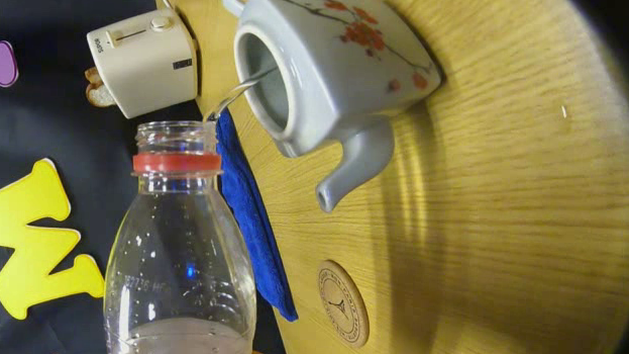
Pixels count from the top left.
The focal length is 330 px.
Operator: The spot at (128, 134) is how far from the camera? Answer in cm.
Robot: 54.7
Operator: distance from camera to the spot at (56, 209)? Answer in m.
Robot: 0.470
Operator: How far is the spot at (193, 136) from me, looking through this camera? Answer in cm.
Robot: 9.2
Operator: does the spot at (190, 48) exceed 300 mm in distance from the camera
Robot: Yes.
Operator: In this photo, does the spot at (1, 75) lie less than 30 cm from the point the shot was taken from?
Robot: No.
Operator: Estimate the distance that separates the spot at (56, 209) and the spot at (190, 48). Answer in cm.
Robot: 43.9
